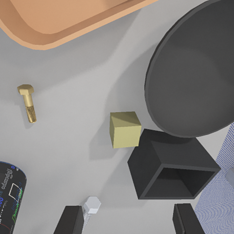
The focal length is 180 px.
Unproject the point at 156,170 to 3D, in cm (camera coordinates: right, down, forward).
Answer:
(4.6, 6.2, 20.0)

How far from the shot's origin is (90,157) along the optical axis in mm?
259

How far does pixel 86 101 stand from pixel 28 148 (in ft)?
0.322

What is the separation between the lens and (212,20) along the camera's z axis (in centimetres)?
16.8

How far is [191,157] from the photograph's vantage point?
0.737ft

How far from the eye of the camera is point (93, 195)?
1.028 ft

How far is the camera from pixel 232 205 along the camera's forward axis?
83.24 inches

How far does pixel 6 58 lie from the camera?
16.7 centimetres

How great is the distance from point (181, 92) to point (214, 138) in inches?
5.06

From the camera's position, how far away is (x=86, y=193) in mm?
306

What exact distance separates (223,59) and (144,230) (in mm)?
429

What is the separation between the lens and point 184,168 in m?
0.208

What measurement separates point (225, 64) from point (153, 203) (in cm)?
30.4

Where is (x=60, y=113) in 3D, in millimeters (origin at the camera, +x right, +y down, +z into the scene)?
(-66, -4, 209)

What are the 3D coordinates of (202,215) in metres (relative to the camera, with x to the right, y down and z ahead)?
(1.051, 1.219, 2.108)

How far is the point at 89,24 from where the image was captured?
12.9cm
